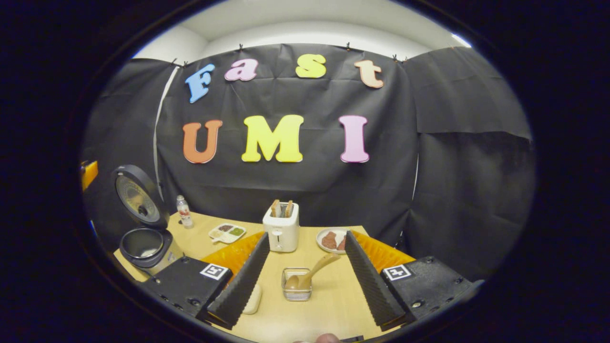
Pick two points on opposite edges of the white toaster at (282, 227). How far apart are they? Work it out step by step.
Real size ≈ 13.0 cm
Edge pixels: (263, 228), (299, 227)
Apparent size = √((299 − 263)² + (228 − 227)²) = 36 px
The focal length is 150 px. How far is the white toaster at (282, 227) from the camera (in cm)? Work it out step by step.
Depth = focal length × real size / apparent size = 150 × 13.0 / 36 = 54.2 cm
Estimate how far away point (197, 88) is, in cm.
72.9
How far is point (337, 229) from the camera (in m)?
0.69
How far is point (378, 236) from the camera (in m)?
0.88
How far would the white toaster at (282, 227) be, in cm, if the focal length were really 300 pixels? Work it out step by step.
Depth = focal length × real size / apparent size = 300 × 13.0 / 36 = 108.3 cm
